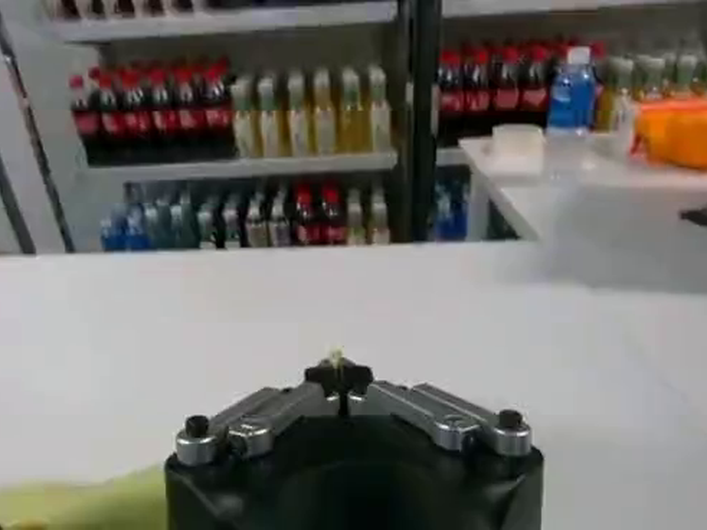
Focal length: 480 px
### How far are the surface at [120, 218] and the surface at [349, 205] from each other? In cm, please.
Just about 69.1 centimetres.

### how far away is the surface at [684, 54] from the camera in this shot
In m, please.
Roughly 1.281 metres.

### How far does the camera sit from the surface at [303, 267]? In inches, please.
I'd estimate 22.7 inches.

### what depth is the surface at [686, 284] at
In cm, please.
Roughly 50.9 centimetres.

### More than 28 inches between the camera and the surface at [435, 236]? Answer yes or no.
yes

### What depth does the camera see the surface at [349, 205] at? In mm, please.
Depth: 1364 millimetres.

